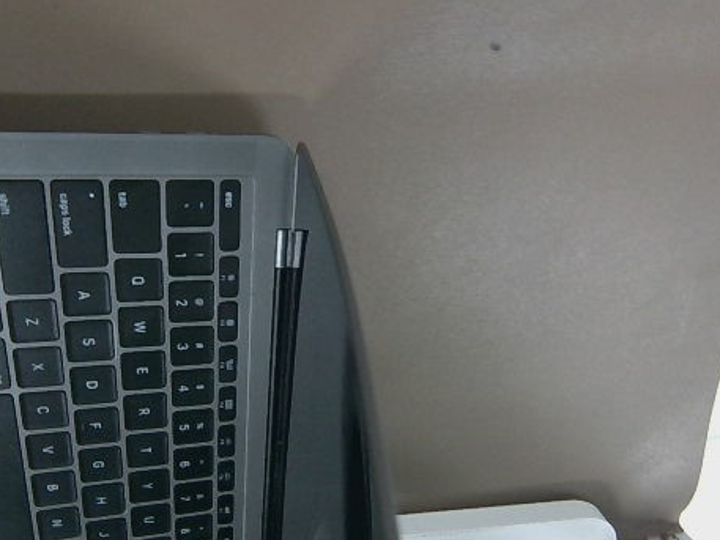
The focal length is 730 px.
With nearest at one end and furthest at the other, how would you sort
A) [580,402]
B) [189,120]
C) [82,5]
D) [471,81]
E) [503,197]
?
[82,5] < [189,120] < [471,81] < [503,197] < [580,402]

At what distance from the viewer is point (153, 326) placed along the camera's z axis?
0.893 ft

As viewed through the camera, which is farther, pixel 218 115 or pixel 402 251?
pixel 402 251

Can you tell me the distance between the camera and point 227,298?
0.913 feet

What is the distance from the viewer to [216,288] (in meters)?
0.275

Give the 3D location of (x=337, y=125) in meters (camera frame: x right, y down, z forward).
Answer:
(-0.008, -0.053, 0.271)

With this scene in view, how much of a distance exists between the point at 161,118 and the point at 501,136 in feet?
0.429

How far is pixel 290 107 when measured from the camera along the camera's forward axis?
0.863 feet

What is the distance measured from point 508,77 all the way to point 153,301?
0.517 ft

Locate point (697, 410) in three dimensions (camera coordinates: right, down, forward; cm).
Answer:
(17.8, 7.5, 39.6)

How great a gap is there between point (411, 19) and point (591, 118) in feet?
0.290

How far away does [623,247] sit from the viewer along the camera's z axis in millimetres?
336

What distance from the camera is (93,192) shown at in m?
0.247

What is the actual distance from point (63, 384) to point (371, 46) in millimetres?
169

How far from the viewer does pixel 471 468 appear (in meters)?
0.362

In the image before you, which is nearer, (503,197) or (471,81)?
(471,81)

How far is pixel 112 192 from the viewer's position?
0.815 ft

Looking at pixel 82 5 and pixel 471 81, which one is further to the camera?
pixel 471 81

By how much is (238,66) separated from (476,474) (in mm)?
229

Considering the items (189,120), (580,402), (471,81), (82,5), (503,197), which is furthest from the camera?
(580,402)

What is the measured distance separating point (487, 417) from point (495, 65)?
16.3 cm

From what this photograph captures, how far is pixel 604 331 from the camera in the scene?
1.156 feet

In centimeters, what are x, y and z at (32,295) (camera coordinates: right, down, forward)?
(-11.7, 0.9, 25.4)
